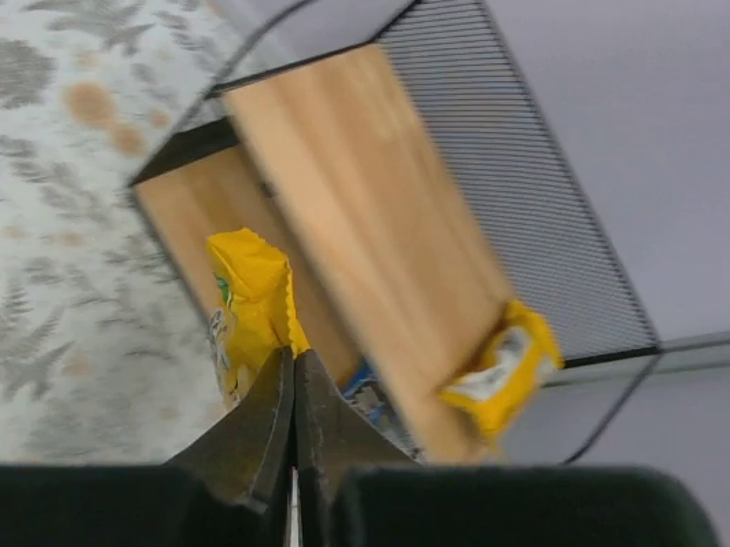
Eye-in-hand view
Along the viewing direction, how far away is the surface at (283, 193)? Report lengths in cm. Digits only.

35.8

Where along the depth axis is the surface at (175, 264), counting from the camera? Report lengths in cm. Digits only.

47.6

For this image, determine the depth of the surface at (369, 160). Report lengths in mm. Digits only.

409

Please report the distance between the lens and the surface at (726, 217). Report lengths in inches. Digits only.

21.1

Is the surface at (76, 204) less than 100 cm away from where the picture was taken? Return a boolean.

True

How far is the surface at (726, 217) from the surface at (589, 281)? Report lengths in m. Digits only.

0.198

